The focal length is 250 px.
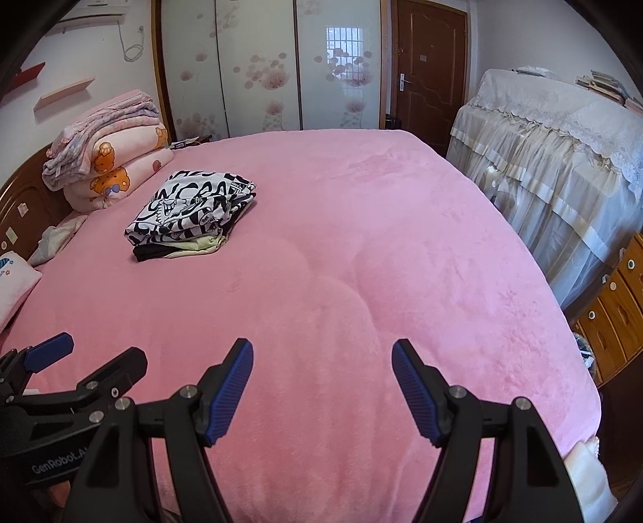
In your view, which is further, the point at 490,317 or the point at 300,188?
the point at 300,188

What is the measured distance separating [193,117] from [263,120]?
0.719 m

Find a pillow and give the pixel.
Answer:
(14, 282)

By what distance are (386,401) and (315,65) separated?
220.5 cm

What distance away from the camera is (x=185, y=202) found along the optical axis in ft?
1.726

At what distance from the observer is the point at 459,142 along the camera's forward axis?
1391 mm

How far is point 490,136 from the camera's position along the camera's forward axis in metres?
1.023

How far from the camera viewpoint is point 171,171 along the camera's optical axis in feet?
3.316

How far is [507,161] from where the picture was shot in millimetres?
901

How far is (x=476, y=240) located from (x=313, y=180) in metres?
0.507

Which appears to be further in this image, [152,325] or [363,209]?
[363,209]

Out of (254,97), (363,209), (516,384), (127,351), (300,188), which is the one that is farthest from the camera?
(254,97)

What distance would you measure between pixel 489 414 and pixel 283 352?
29.2 centimetres

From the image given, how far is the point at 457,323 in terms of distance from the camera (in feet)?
1.116

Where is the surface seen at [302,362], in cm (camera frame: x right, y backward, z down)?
(-2.8, -31.6, 11.5)

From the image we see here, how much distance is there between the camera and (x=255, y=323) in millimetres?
364

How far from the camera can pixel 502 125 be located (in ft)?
2.994

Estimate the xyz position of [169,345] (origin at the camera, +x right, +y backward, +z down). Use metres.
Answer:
(-0.250, -0.332, 0.112)
